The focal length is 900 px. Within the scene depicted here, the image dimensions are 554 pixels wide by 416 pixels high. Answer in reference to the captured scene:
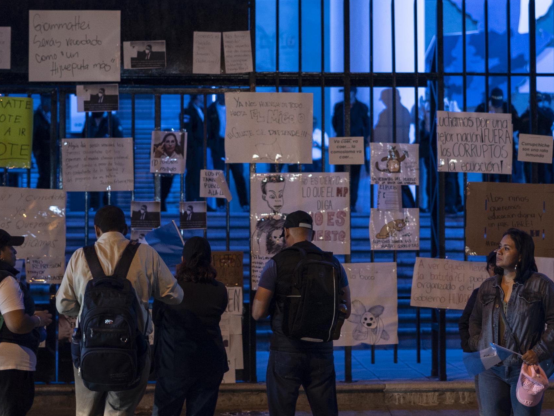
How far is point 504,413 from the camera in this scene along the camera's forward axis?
5048 millimetres

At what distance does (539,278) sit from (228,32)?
153 inches

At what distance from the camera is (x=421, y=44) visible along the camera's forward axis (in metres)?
19.7

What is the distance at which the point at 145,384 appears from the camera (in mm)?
5142

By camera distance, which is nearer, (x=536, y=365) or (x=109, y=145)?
(x=536, y=365)

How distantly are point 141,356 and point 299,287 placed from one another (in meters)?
0.98

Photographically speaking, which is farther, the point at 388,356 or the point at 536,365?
the point at 388,356

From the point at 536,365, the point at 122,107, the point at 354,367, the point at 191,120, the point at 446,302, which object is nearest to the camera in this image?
the point at 536,365

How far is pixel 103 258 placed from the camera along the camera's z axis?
510 centimetres

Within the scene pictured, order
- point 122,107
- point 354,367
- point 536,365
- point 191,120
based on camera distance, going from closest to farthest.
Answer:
point 536,365
point 354,367
point 191,120
point 122,107

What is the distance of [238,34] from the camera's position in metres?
7.83

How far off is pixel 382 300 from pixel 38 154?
590 centimetres

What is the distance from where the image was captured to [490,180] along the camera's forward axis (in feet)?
27.2

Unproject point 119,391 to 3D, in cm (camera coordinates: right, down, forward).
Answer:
(-85, 100, 492)

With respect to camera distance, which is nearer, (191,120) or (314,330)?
(314,330)

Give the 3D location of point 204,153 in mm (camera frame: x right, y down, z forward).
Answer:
(-731, -553, 9158)

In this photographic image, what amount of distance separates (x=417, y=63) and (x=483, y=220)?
151 cm

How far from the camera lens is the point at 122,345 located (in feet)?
15.9

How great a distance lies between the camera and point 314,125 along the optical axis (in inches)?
751

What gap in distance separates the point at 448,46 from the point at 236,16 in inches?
535

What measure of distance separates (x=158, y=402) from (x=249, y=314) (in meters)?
2.58

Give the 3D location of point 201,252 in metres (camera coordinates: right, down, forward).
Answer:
(-0.45, 0.26, 5.34)

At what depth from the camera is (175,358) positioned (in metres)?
5.24
